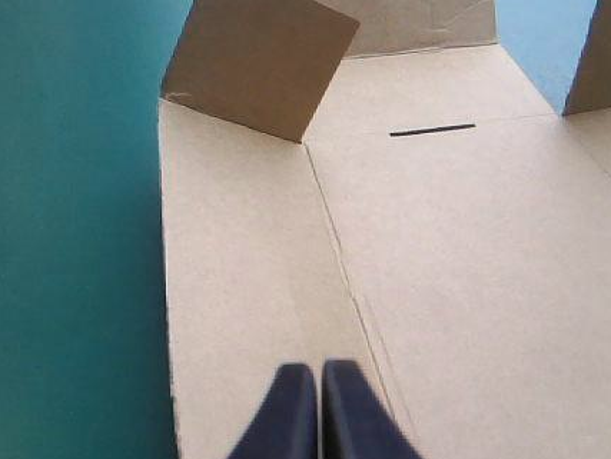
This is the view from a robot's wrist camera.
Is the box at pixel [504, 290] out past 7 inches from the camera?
yes
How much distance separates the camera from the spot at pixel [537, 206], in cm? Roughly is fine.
43 centimeters
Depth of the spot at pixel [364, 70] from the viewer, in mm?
551 millimeters
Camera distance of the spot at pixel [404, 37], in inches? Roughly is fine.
22 inches
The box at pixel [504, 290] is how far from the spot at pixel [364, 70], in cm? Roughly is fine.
24 centimeters
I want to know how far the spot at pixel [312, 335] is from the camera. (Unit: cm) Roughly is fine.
35 centimeters
